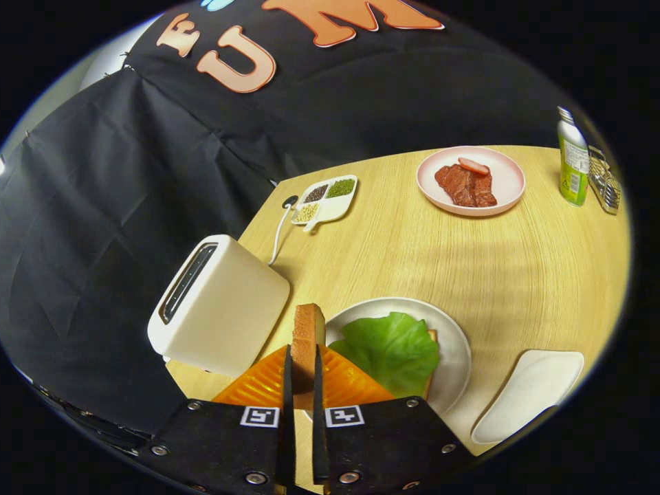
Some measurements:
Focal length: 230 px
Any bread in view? yes
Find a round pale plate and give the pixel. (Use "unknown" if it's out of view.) 456,344
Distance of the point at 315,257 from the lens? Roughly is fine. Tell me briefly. Depth: 40 cm.
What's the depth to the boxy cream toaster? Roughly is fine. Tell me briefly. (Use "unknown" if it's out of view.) About 26 cm from the camera.
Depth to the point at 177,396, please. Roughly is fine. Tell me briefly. Somewhere near 63 cm.
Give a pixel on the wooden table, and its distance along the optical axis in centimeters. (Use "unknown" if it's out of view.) 476,260, 24 cm
